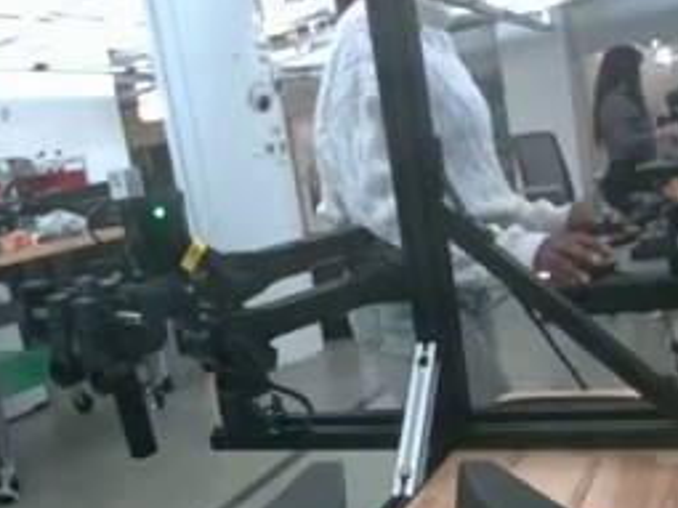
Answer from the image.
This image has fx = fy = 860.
Is the spot at pixel (x=11, y=51) nearer than 800 centimetres to the camera or not? Reply YES or NO.

YES

what depth is the spot at pixel (x=533, y=62) at
[centimetres] A rough figure will do. Spell it out.

five hundred nineteen centimetres

If you stretched a string from the spot at pixel (x=291, y=182) straight to the spot at pixel (x=11, y=51), how long would it be? [centimetres] A rough figure will do. Spell it out.

one hundred ninety-eight centimetres

Order the spot at pixel (x=291, y=182) and the spot at pixel (x=115, y=62) by distance to the camera: which is closest?

the spot at pixel (x=291, y=182)

Report the depth value at the spot at pixel (x=107, y=134). [centimetres] A rough figure will do. Spell it out.

five hundred fifty-four centimetres

How far off is the spot at pixel (x=570, y=54) from the spot at pixel (x=533, y=62)? [centimetres] A rough figure will do. Spell it out.

twenty-one centimetres

How far would I have to move to get from the spot at pixel (x=11, y=41) to the spot at pixel (x=115, y=62) in a straight line? [centimetres] A rough figure will do. Spell it out.

sixty-two centimetres

